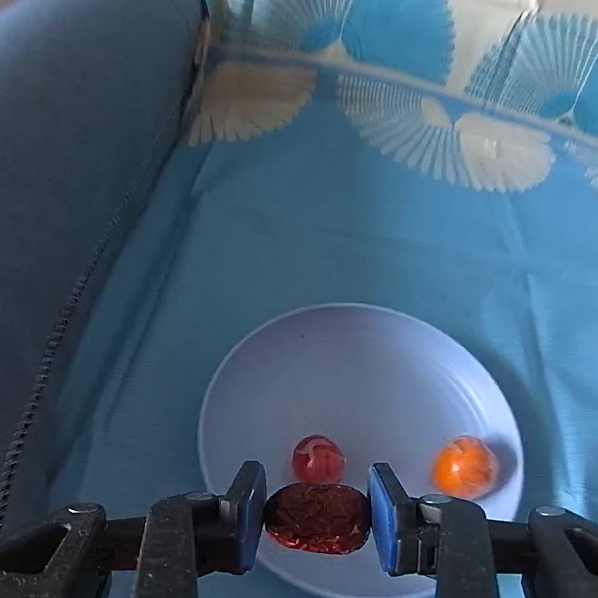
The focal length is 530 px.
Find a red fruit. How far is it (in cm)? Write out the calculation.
Position in the image: (317, 457)
Edge pixels: (291, 459), (344, 459)
Span in the image = 344 − 291 = 53 px
Real span ≈ 2.9 cm
Depth = focal length × real span / span in the image = 530 × 2.9 / 53 = 29.0 cm
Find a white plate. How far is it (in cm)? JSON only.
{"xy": [371, 377], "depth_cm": 34.2}
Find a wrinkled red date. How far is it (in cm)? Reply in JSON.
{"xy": [308, 518], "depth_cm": 13.4}
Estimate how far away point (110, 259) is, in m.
0.358
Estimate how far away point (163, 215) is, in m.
0.408
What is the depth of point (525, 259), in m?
0.449
